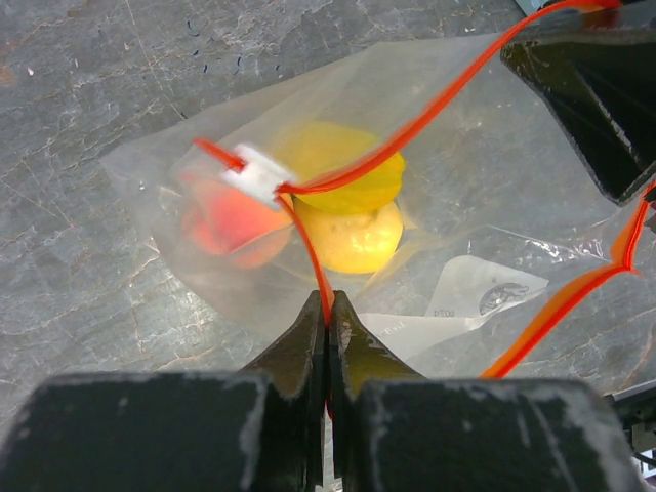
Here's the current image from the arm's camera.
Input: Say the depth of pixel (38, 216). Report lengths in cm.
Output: It's about 31.5 centimetres away.
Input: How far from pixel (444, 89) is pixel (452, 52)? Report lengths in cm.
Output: Around 3.4 centimetres.
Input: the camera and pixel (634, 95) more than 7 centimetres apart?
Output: Yes.
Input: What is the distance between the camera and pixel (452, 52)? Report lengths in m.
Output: Around 0.361 metres.
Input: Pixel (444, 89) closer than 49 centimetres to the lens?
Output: Yes.
